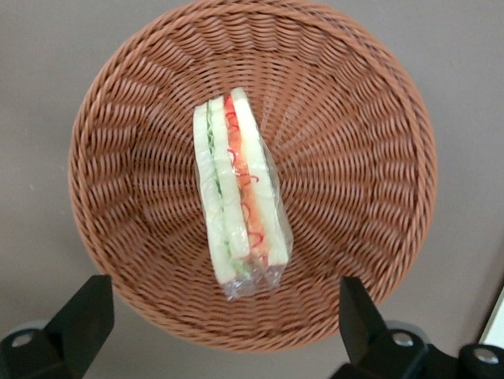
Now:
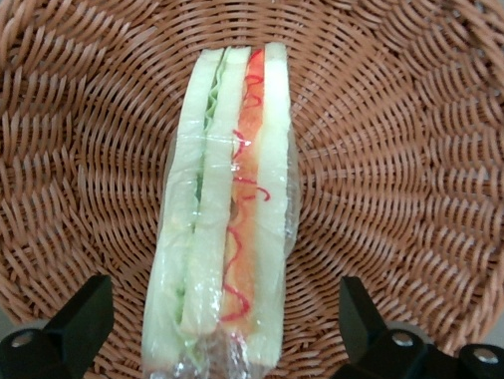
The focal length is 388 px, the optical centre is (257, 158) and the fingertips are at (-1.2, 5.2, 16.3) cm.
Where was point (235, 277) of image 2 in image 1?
[252, 226]
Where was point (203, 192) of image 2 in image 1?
[222, 189]
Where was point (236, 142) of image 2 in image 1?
[231, 155]
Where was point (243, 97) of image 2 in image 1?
[227, 127]
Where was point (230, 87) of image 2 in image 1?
[218, 124]
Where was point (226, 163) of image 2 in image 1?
[229, 169]
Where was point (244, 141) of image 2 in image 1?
[235, 153]
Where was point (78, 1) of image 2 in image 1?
[130, 82]
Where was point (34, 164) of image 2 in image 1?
[114, 186]
